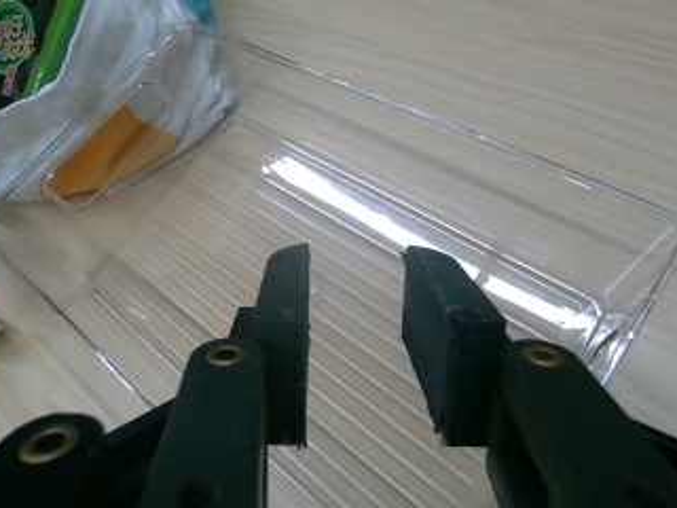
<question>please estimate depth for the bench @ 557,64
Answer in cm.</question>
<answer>28</answer>
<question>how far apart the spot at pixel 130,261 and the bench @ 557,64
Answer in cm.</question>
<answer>29</answer>
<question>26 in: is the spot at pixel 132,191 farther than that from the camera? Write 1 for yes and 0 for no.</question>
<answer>0</answer>
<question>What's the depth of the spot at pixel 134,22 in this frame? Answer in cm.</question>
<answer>24</answer>
